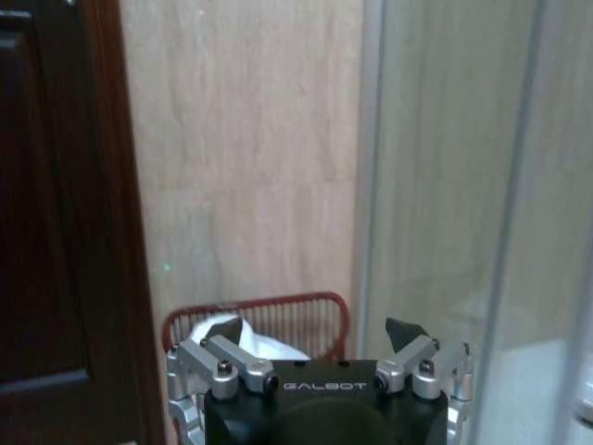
| distance camera to pixel <31, 382> | 69.5 cm |
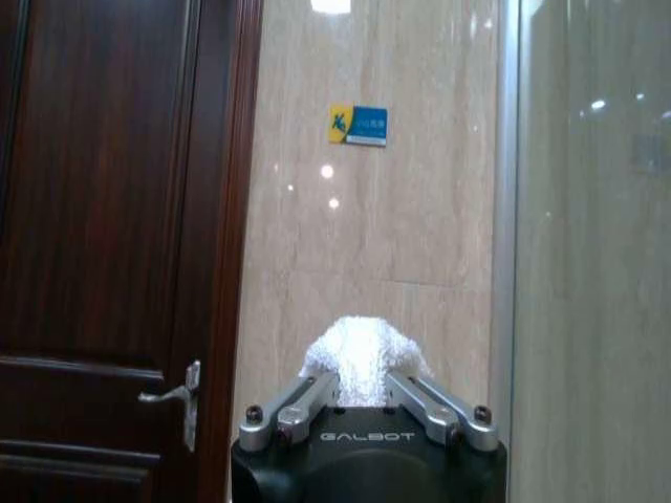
| distance camera to pixel <486, 153> | 69.0 cm |
